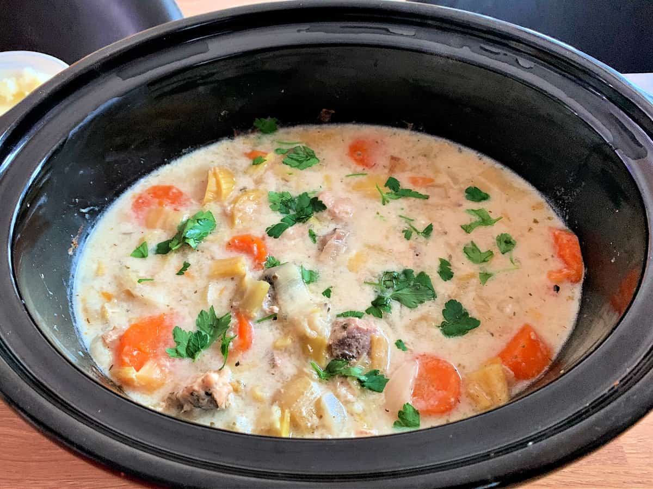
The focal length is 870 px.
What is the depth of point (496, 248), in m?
0.48
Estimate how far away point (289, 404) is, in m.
0.40
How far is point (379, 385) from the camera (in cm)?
41.0
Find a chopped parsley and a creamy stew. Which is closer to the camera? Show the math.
Chopped parsley: at (352, 371), depth ≈ 41.2 cm
Creamy stew: at (329, 282), depth ≈ 45.8 cm
Comparison: 41.2 < 45.8
Closer: chopped parsley
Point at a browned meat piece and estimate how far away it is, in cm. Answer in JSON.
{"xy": [204, 392], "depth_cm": 39.1}
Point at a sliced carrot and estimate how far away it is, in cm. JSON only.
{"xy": [435, 385], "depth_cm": 41.3}
